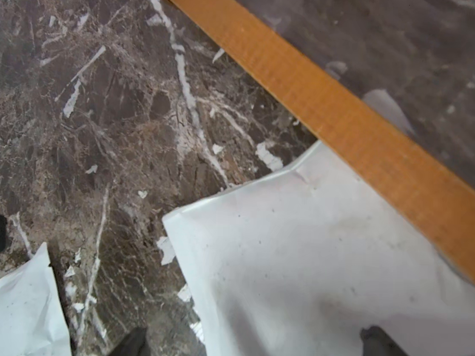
How far left/right must the TCP travel to sit in line with the white-backed pouch at pixel (311, 278)?
=> Right by 0.023 meters.
How far ahead along the tool axis is the white-backed pouch at pixel (311, 278) from the TCP?
=> Approximately 0.025 meters.
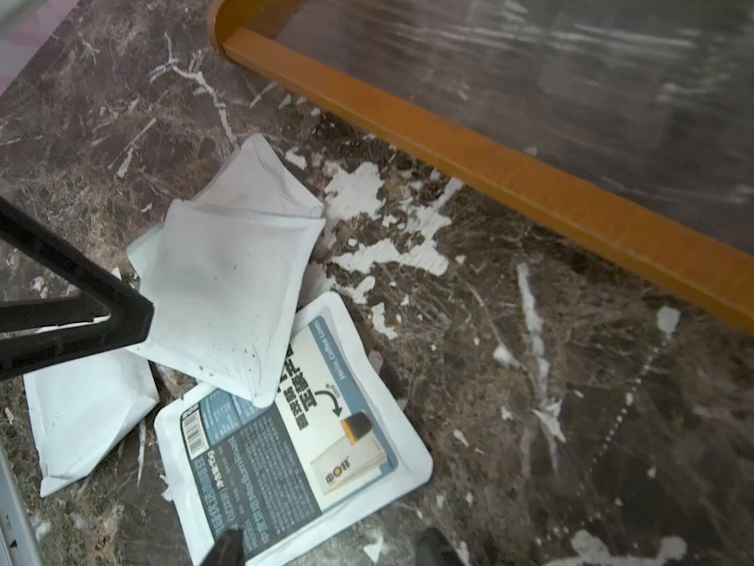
How far left/right must the TCP travel to sit in line with the blue-and-dark block label at pixel (291, 456)?
=> Left by 0.018 meters.
How far ahead along the tool axis is the plain white pillow pouch at pixel (224, 295) from the TCP?
=> Approximately 0.139 meters.
